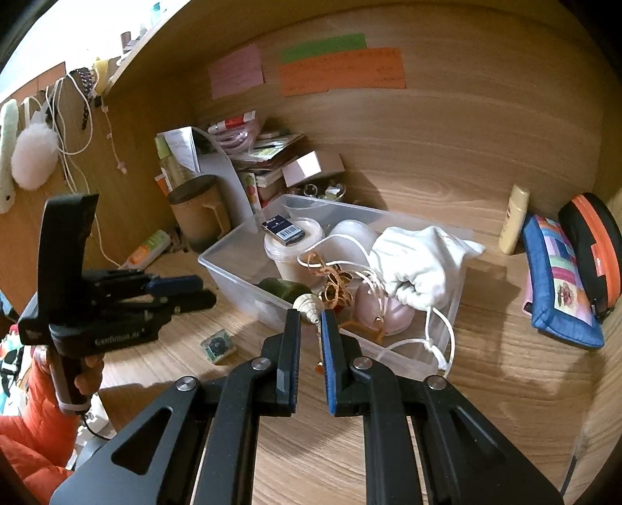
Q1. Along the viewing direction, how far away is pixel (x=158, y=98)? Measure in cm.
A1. 35.7 cm

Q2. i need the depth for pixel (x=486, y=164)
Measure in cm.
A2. 24.5 cm

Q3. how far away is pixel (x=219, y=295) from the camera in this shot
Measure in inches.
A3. 12.1 in

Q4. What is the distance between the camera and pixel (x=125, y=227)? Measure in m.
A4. 0.381 m

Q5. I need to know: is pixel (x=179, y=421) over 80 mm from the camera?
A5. no

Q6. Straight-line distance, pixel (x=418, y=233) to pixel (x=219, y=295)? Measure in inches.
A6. 10.1 in

